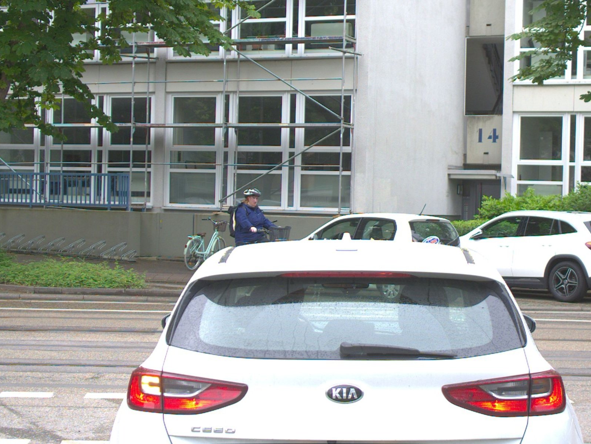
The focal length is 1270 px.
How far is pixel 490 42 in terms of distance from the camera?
127 ft

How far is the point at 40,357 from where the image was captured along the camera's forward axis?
1236 cm

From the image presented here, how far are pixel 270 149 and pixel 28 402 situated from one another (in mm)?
21551

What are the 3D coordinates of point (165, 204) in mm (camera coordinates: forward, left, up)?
(32408, 3330, 438)

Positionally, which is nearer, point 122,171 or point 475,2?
point 122,171

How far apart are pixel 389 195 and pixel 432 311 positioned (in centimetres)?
2632

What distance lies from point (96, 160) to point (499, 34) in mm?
12480

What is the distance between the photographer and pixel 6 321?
51.4 feet

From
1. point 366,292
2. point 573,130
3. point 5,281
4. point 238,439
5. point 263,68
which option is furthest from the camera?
point 573,130

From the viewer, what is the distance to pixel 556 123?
39231mm

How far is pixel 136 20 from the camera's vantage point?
27304 mm

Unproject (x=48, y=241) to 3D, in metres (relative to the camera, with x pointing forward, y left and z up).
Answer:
(31.90, 6.21, -0.48)

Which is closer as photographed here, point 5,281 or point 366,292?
point 366,292

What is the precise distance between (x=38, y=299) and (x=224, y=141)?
15.8 m

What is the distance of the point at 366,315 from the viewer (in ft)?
14.0

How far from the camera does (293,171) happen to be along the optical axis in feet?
102

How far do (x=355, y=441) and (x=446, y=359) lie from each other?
0.43 metres

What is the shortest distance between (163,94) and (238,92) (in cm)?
221

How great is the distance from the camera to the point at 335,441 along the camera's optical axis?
4.20 metres

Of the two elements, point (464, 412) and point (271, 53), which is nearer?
point (464, 412)

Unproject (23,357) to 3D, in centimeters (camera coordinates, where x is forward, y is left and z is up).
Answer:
(1229, 264, -131)

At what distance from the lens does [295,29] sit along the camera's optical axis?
106 feet

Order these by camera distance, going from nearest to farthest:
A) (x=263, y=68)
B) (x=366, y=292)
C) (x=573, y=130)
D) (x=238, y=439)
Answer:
1. (x=238, y=439)
2. (x=366, y=292)
3. (x=263, y=68)
4. (x=573, y=130)
